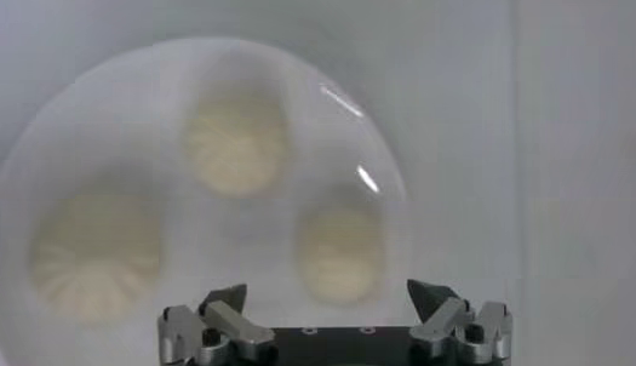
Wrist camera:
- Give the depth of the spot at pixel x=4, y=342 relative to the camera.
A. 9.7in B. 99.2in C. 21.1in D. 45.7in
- A
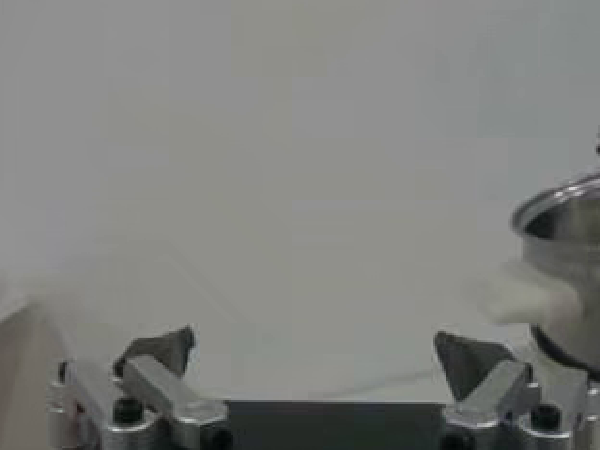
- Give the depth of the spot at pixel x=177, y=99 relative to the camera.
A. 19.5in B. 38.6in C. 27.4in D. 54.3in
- C
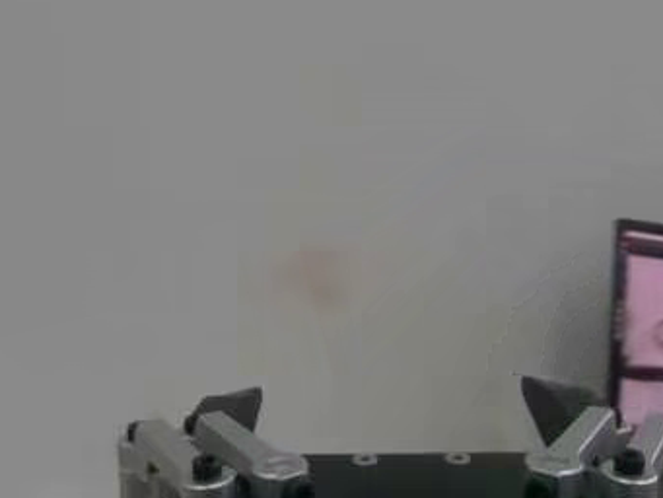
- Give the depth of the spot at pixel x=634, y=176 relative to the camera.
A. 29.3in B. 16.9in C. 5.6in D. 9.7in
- A
